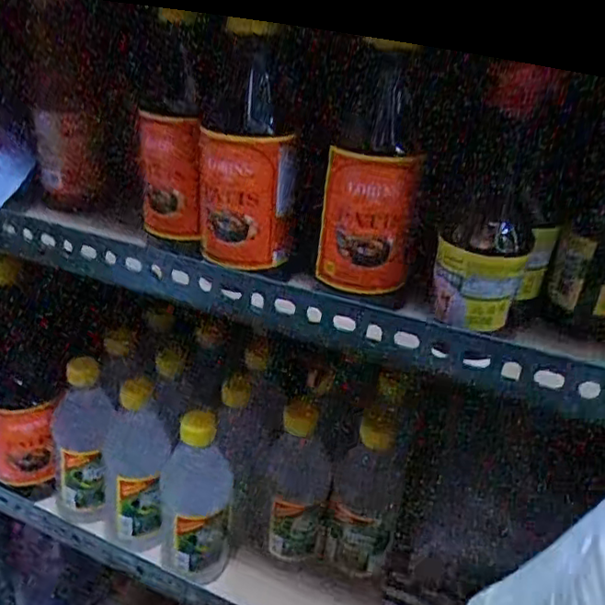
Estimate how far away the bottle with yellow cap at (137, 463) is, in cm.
57.4
